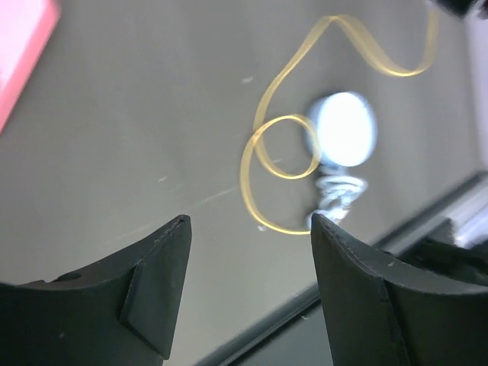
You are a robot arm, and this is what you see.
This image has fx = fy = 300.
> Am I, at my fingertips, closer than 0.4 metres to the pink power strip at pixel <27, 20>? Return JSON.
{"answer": true}
